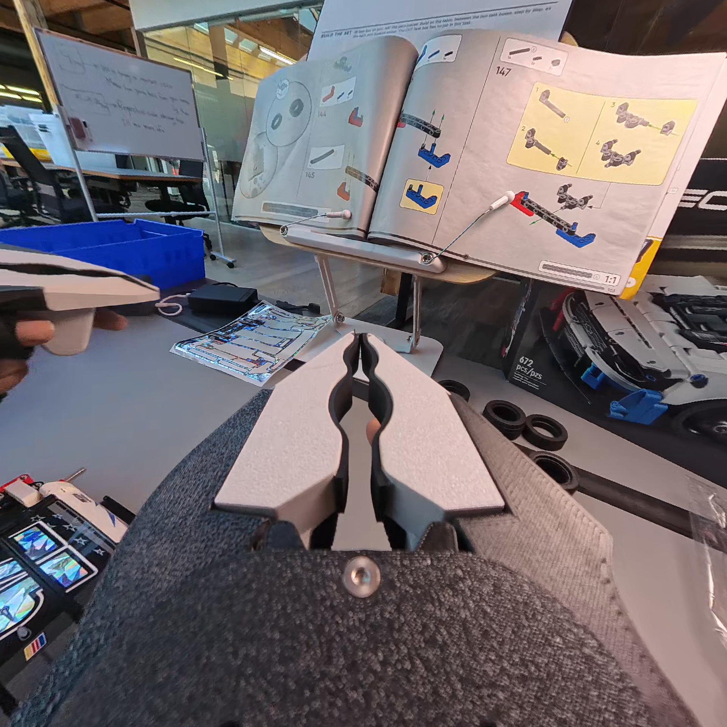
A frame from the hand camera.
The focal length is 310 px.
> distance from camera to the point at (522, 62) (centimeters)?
That's 26.7 cm.
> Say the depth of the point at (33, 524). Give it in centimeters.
15.4 cm or so.
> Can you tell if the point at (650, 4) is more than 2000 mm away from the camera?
yes
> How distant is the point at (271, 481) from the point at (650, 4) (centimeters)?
It comes to 510.9 cm.
